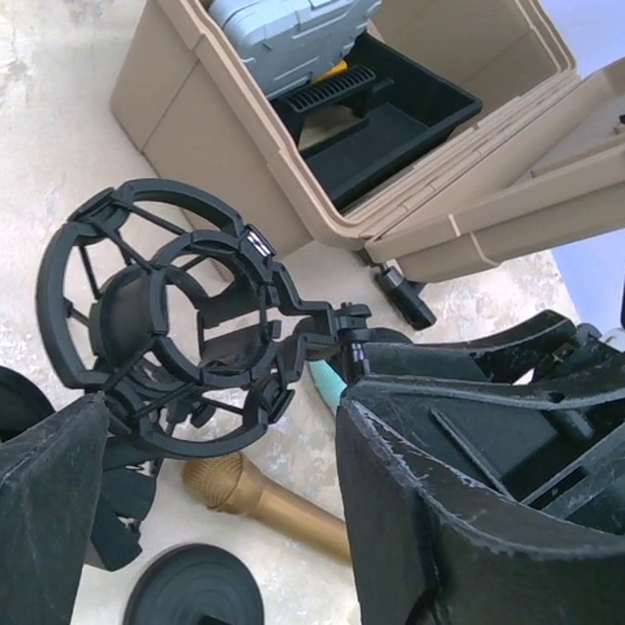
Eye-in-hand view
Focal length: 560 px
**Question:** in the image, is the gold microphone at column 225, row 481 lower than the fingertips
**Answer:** Yes.

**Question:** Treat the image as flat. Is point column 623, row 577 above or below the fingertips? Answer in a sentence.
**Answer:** In the image, point column 623, row 577 is below the fingertips.

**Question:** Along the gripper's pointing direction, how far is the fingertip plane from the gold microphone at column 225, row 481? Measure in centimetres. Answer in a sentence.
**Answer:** The forward distance from the fingertips along the gripper's pointing direction to the gold microphone at column 225, row 481 is 10.4 centimetres.

